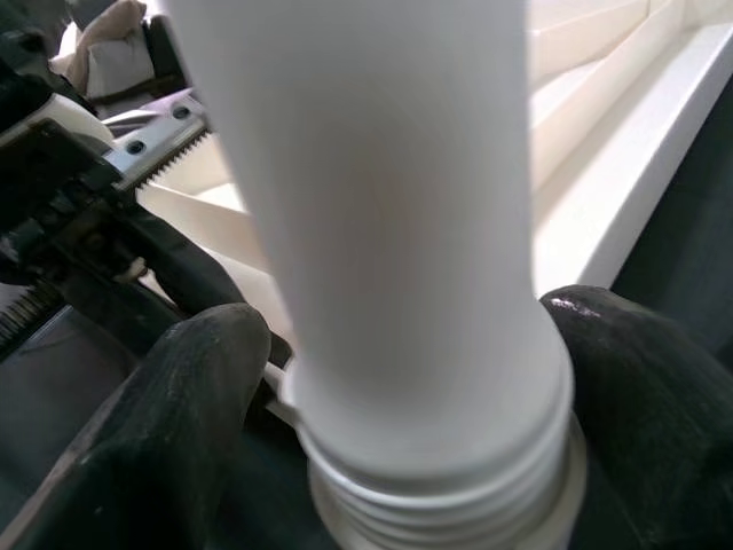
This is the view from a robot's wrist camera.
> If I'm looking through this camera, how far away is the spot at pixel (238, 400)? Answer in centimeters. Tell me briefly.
From the lens, the spot at pixel (238, 400) is about 7.4 centimeters away.
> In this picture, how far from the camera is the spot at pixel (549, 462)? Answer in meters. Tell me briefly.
The spot at pixel (549, 462) sits 0.065 meters from the camera.
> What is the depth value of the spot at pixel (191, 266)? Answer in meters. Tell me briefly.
The camera is separated from the spot at pixel (191, 266) by 0.152 meters.
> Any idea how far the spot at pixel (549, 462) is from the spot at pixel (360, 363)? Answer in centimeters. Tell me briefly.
Between the spot at pixel (549, 462) and the spot at pixel (360, 363), the distance is 3.1 centimeters.
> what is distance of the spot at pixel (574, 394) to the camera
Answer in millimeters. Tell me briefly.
The distance between the lens and the spot at pixel (574, 394) is 72 millimeters.
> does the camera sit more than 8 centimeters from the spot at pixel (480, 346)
No.
